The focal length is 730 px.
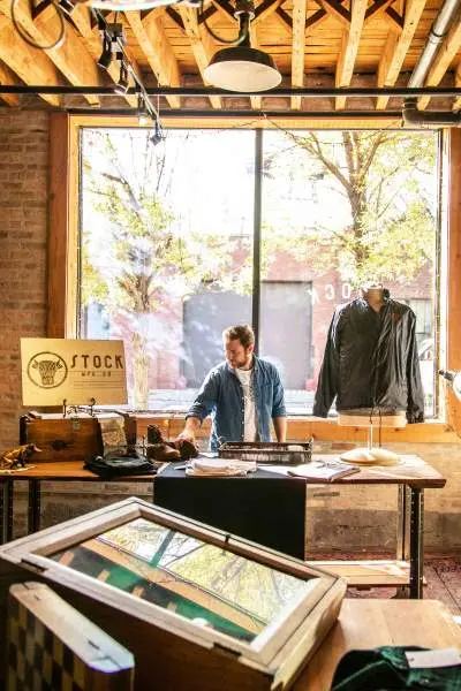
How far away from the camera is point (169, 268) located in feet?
19.6

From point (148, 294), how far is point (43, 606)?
499 cm

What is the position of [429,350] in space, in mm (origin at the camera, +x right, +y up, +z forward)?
(1598, -42, 5863)

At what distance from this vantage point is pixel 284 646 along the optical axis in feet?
4.09

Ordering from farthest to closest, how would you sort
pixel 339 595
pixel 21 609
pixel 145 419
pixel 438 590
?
pixel 145 419 > pixel 438 590 > pixel 339 595 > pixel 21 609

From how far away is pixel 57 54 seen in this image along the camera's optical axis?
15.2 feet

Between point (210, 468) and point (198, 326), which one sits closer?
point (210, 468)

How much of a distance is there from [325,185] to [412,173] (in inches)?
27.6

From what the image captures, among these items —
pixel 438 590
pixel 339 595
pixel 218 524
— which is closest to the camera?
pixel 339 595

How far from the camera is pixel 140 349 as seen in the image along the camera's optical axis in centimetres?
605

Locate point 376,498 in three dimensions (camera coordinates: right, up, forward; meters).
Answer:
(1.13, -1.18, 5.63)

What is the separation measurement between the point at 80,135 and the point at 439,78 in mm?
2834

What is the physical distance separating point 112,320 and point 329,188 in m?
2.08

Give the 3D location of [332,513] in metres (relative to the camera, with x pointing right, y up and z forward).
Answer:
(0.79, -1.30, 5.66)

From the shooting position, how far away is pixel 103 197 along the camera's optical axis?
5.99m

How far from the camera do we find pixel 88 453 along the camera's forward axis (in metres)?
4.35

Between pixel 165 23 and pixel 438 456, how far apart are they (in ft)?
12.2

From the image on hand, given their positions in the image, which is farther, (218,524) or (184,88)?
(184,88)

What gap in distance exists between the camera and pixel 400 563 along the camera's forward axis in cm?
445

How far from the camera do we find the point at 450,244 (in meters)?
5.68

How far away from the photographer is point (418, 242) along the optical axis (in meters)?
5.87

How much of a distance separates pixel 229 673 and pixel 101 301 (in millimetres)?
5046

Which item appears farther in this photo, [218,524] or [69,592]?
[218,524]
